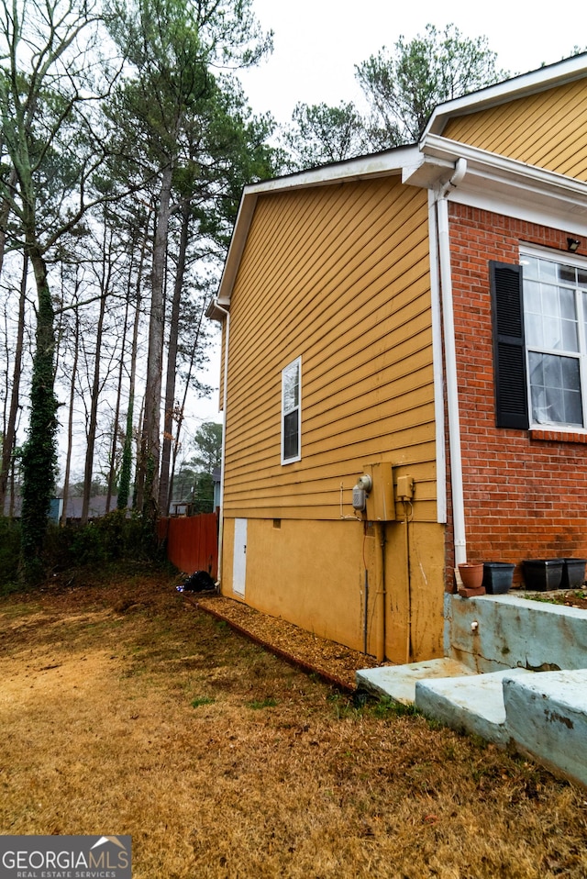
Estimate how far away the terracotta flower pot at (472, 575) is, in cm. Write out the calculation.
Edge pixels: (470, 562), (470, 589)
Real span ~ 19.4 cm
Span in the image = 589 - 562 = 27 px
Focal length ~ 530 px
Depth = focal length * real span / span in the image = 530 * 19.4 / 27 = 380.8 cm
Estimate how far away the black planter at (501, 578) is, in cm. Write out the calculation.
Edge pixels: (497, 561), (497, 595)
Real span ~ 24.8 cm
Span in the image = 595 - 561 = 34 px
Depth = focal length * real span / span in the image = 530 * 24.8 / 34 = 386.6 cm
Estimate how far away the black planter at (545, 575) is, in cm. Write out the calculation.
Edge pixels: (522, 575), (562, 575)
Real span ~ 30.9 cm
Span in the image = 562 - 522 = 40 px
Depth = focal length * real span / span in the image = 530 * 30.9 / 40 = 409.4 cm
